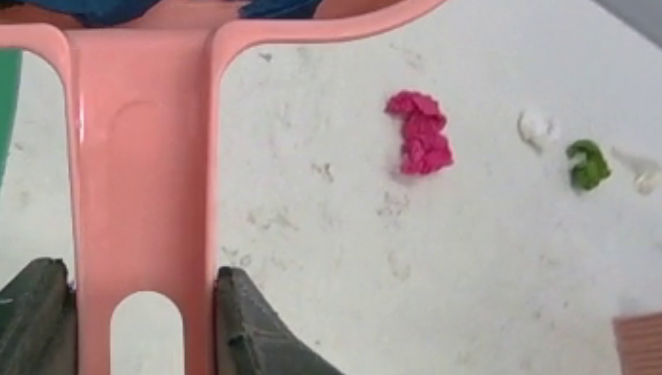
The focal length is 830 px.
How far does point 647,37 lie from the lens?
3.362 ft

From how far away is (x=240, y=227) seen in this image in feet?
1.83

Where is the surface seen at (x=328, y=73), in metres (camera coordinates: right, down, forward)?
(-0.005, -0.089, 0.654)

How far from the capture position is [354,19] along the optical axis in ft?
0.45

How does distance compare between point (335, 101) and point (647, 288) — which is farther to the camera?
point (647, 288)

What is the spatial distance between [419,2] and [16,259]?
0.37 metres

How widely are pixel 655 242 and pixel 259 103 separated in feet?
1.56

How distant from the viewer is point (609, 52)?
36.90 inches

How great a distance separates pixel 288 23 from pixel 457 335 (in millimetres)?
556

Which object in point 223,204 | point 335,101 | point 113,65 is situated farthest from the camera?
point 335,101

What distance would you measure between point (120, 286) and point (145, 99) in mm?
30

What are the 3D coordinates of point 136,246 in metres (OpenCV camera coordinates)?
(-0.032, 0.010, 0.130)

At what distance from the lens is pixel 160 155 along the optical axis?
130 millimetres

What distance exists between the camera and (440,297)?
663mm

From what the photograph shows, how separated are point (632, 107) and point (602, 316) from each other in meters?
0.25

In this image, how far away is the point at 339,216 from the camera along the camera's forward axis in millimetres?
619

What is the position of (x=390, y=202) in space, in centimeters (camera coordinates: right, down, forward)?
(4.3, 1.2, 65.9)

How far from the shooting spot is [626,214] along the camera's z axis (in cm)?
86.4

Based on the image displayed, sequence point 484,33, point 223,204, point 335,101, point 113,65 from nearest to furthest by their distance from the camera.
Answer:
point 113,65, point 223,204, point 335,101, point 484,33

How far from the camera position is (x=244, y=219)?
56.2 cm

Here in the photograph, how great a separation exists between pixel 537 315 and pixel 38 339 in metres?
0.67

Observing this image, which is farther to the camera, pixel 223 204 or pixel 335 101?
pixel 335 101
